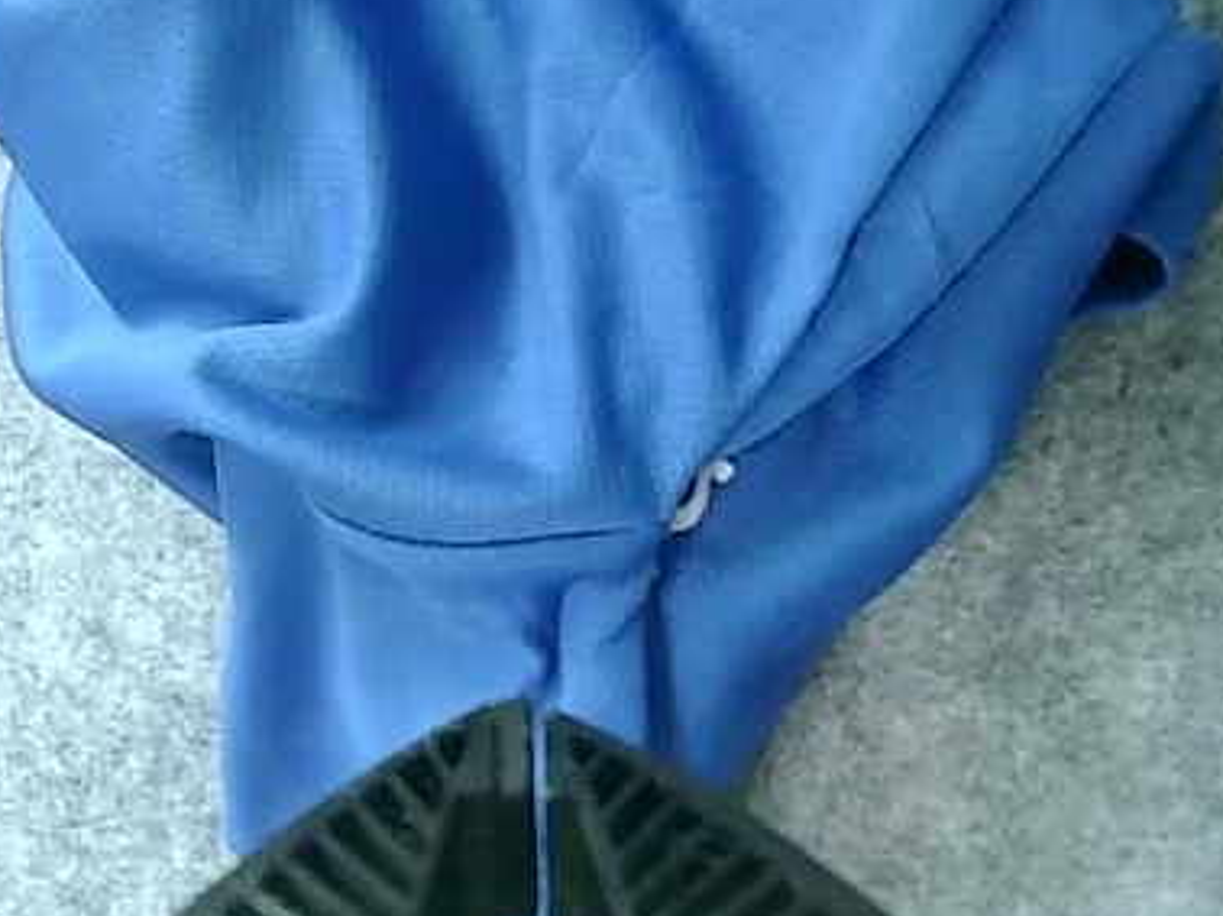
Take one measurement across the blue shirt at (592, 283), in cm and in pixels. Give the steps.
Real size ~ 16.3 cm
Endpoints: (4, 283), (1172, 283)
Size in the image = 1172 - 4 = 1168 px
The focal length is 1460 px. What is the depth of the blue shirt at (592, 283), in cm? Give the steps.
Distance = focal length * real size / size in the image = 1460 * 16.3 / 1168 = 20.4 cm
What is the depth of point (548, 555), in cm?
17.5
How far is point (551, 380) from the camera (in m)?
0.18
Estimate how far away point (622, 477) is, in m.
0.17
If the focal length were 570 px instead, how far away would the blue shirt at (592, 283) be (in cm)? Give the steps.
Distance = focal length * real size / size in the image = 570 * 16.3 / 1168 = 8.0 cm
